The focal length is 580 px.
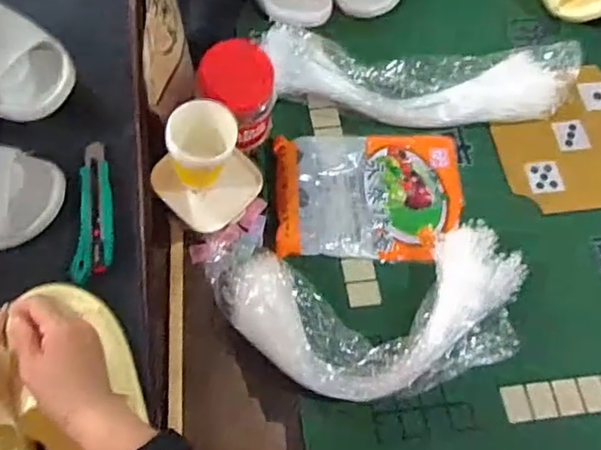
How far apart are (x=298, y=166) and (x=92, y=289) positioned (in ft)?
1.027

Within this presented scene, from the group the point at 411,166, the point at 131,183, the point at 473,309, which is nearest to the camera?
the point at 131,183

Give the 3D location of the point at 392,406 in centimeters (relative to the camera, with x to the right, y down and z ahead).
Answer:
(10.1, 20.7, 69.0)

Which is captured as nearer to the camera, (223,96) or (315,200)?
(223,96)

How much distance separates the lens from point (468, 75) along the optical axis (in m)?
0.843

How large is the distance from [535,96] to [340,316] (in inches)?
16.12

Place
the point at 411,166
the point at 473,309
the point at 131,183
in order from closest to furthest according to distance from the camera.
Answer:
the point at 131,183 < the point at 473,309 < the point at 411,166

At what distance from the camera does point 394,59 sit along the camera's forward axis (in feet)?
2.764

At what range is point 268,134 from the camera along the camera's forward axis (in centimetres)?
76.1

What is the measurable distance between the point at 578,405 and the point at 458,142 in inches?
13.77

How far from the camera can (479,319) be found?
2.268 feet

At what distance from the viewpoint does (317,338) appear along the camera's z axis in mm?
687

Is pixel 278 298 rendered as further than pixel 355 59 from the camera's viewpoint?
No

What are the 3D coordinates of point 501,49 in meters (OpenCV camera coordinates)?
(0.280, -0.250, 0.877)

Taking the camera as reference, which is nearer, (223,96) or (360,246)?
(223,96)

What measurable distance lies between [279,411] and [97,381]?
253 mm

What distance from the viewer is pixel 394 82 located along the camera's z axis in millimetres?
827

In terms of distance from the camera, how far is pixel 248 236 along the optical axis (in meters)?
0.725

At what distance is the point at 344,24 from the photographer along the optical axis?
0.856m

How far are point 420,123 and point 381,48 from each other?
0.425ft

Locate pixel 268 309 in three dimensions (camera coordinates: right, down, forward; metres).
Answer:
(-0.038, 0.093, 0.644)

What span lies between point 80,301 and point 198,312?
0.172 m

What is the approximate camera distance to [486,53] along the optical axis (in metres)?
0.869
